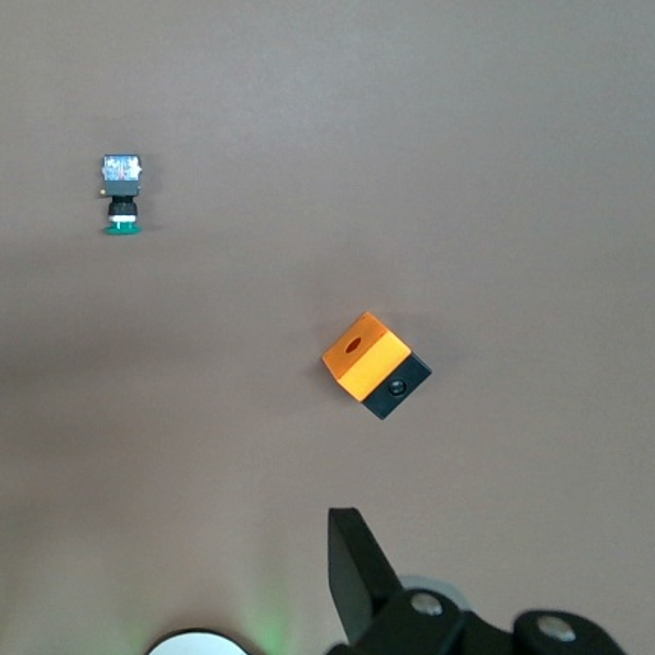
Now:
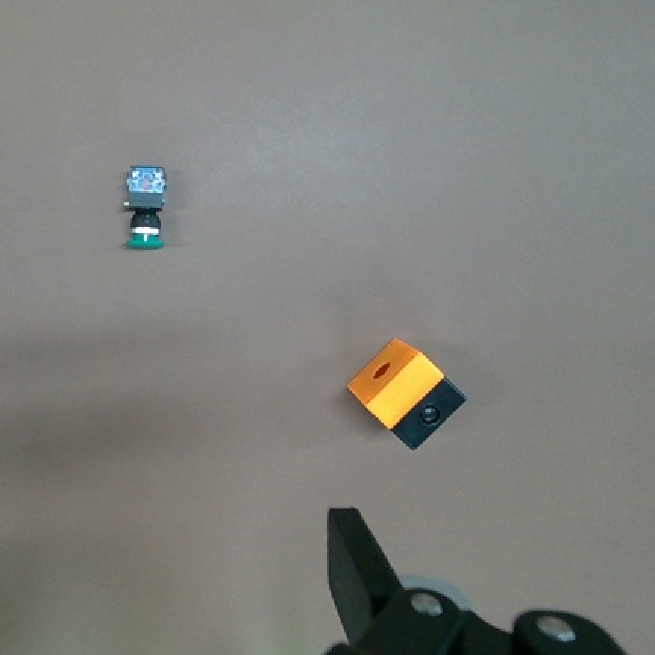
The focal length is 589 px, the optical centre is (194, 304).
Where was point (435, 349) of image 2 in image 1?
[405, 322]
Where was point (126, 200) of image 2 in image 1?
[102, 188]
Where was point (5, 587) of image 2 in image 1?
[8, 549]
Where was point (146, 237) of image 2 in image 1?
[123, 224]
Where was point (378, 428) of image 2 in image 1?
[349, 398]
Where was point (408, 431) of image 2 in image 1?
[377, 403]
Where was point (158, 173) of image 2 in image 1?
[133, 161]
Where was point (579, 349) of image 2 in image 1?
[542, 316]
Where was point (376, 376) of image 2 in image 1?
[348, 351]
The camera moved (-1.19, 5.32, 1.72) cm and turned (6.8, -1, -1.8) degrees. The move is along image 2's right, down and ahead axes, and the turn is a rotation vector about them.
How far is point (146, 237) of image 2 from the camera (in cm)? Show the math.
Match in image 1: (123, 224)
Lens distortion: small
Without the rotation = (123, 224) rotated by (-6.8, 1, 1.8) degrees = (135, 292)
Disparity in y = 292 − 237 = 55 px
Pixels from centre = 292 − 304 = -12 px
Depth = (focal length × move down − pixels from centre × move ahead) ÷ disparity = (589 × 5.32 − (-12) × 1.72) ÷ 55 = (3133.48 − (-20.64)) ÷ 55 = 3154.12 ÷ 55 = 57.3 cm
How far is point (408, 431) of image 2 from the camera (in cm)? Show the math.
Match in image 1: (377, 403)
Lens distortion: small
Without the rotation = (377, 403) rotated by (-6.8, 1, 1.8) degrees = (389, 484)
Disparity in y = 484 − 431 = 53 px
Pixels from centre = 484 − 304 = 180 px
Depth = (focal length × move down − pixels from centre × move ahead) ÷ disparity = (589 × 5.32 − 180 × 1.72) ÷ 53 = (3133.48 − 309.6) ÷ 53 = 2823.88 ÷ 53 = 53.3 cm
